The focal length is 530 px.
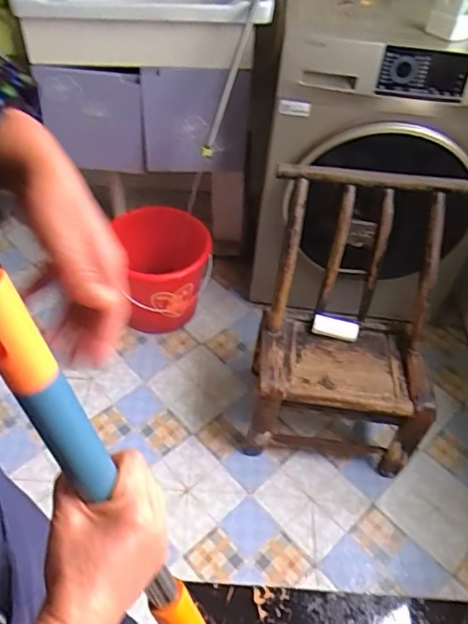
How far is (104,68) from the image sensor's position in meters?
1.344

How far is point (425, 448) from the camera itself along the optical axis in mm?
1388

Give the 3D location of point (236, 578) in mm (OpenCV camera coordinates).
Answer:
(4, 571, 1168)

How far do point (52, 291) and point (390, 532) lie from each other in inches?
44.75

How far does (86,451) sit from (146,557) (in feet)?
0.258

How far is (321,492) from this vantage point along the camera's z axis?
4.286 ft

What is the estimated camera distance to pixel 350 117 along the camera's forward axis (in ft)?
3.957

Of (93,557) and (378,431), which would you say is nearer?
(93,557)

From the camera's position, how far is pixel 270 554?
1.202 metres

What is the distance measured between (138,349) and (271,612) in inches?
29.90

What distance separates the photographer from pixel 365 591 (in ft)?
3.844

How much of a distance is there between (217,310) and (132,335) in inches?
12.12

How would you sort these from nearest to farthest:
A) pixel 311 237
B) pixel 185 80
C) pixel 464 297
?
pixel 185 80 < pixel 311 237 < pixel 464 297

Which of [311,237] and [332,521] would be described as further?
[311,237]

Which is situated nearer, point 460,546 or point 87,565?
point 87,565

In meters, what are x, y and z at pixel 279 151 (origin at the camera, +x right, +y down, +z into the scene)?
(0.117, -0.413, 1.351)

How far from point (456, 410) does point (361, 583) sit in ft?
1.766

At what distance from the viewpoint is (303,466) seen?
1346mm

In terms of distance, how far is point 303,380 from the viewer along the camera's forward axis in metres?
1.191

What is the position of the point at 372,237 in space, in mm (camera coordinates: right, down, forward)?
(307, -166, 1180)

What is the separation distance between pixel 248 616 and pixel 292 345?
57.7cm

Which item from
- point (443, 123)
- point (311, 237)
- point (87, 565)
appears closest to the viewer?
point (87, 565)

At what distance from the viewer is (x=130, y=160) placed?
1.530 metres
